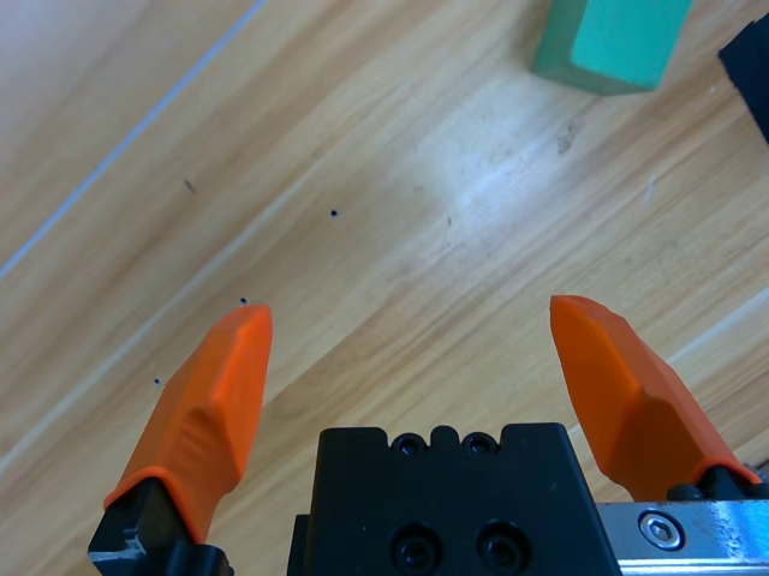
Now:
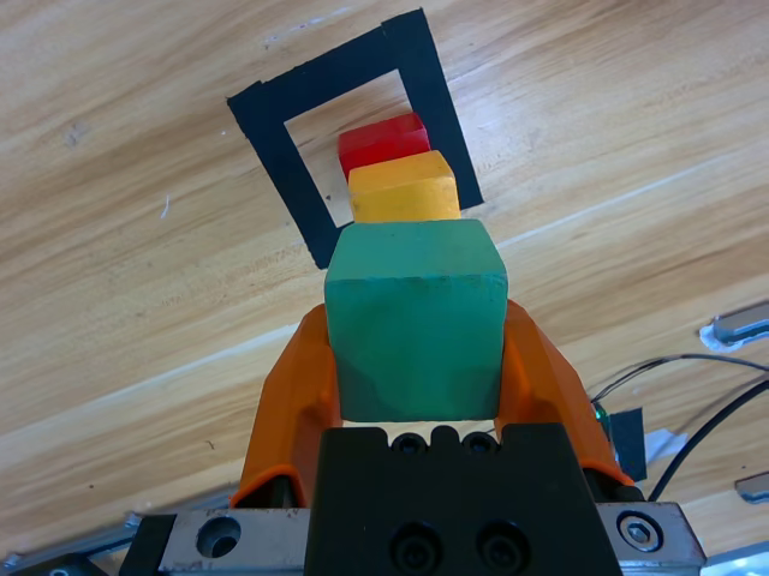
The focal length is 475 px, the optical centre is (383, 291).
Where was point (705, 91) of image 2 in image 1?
out of view
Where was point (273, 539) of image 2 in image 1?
moved
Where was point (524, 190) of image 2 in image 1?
out of view
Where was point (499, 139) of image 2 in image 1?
out of view
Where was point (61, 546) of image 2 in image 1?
out of view
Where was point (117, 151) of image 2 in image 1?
[606, 143]
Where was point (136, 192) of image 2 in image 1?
[620, 182]
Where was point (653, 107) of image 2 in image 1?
out of view
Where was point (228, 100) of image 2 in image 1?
[719, 51]
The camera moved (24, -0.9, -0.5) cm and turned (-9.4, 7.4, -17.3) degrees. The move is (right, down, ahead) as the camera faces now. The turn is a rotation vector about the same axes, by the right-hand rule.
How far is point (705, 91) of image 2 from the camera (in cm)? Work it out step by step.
Same point in image 1: out of view, so can't triangulate
Depth by eye ~ 24.1 cm
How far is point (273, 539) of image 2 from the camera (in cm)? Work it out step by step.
Same point in image 1: it moved, so can't triangulate
Depth by eye ~ 7.4 cm
